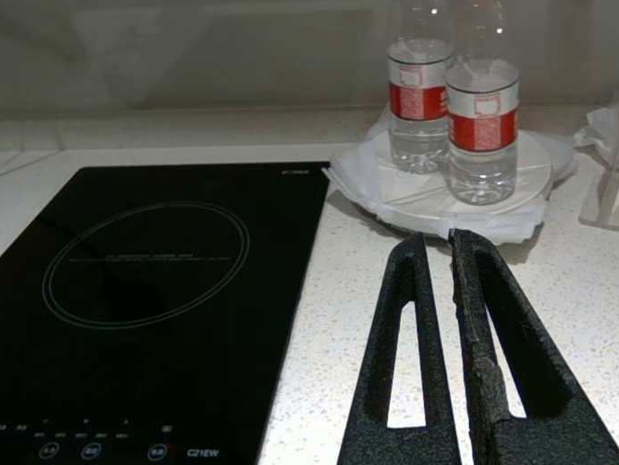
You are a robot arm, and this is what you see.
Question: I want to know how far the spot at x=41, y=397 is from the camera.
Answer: 459 mm

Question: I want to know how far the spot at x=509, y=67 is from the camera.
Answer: 468 mm

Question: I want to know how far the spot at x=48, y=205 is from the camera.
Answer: 690 mm

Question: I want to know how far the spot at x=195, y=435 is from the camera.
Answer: 409 mm

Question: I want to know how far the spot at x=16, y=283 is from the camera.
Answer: 581 mm

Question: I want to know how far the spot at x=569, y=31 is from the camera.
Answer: 614 mm

